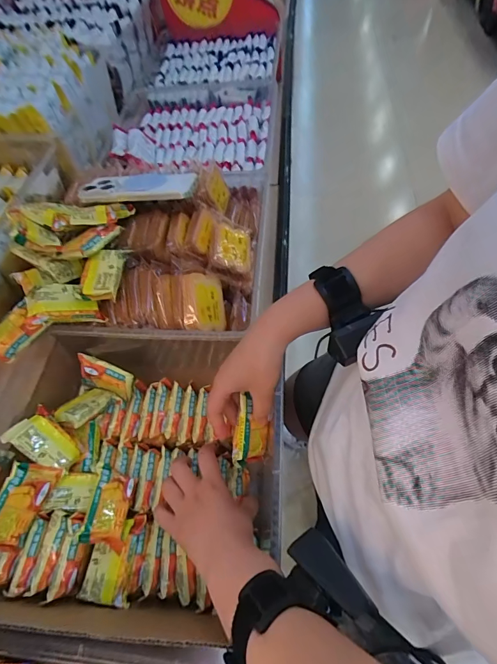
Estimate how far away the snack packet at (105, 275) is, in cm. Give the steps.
Edge pixels: (111, 249), (94, 300)
Real size across the view ~ 6.2 cm
Size in pixels = sqrt((111 - 94)**2 + (300 - 249)**2) = 54 px
Focal length ~ 360 px
Depth = focal length * real size / size in pixels = 360 * 6.2 / 54 = 41.3 cm
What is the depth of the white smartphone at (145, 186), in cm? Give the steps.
Edge pixels: (78, 190), (195, 185)
Real size across the view ~ 16.3 cm
Size in pixels = sqrt((195 - 78)**2 + (190 - 185)**2) = 117 px
Depth = focal length * real size / size in pixels = 360 * 16.3 / 117 = 50.2 cm
